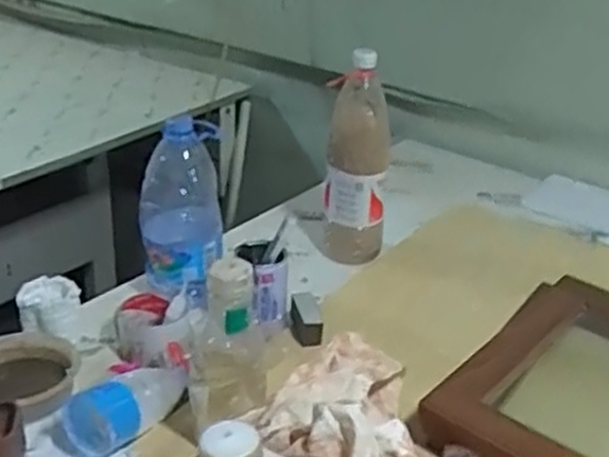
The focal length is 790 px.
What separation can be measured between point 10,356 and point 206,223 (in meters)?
0.289

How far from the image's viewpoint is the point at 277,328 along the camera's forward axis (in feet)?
3.226

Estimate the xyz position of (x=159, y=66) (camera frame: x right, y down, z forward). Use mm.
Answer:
(-362, -408, 2006)

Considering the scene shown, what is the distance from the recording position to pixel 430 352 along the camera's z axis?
3.297 ft

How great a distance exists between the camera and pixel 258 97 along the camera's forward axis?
1851mm

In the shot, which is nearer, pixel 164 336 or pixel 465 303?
pixel 164 336

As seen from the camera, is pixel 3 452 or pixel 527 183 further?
pixel 527 183

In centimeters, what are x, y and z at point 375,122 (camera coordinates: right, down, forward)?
(10.1, -15.1, 112.1)

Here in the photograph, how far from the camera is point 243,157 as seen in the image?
2073mm

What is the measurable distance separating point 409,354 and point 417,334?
0.035 meters

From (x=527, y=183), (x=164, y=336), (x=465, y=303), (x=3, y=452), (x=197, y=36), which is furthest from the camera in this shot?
(x=197, y=36)

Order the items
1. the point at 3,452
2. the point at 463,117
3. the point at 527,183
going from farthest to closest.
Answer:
1. the point at 463,117
2. the point at 527,183
3. the point at 3,452

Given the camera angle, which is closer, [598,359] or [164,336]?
[164,336]

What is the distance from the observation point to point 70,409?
80.2cm

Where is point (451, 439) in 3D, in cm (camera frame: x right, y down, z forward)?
(15.0, 21.5, 80.0)

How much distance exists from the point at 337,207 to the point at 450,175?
41.9cm

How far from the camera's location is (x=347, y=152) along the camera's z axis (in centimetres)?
111.5

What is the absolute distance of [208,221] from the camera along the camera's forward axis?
1.052 metres

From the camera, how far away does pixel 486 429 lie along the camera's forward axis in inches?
31.00

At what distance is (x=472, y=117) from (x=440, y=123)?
73 millimetres

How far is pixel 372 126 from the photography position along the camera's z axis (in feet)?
3.681

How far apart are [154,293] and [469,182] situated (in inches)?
28.90

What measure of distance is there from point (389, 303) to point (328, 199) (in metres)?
0.215
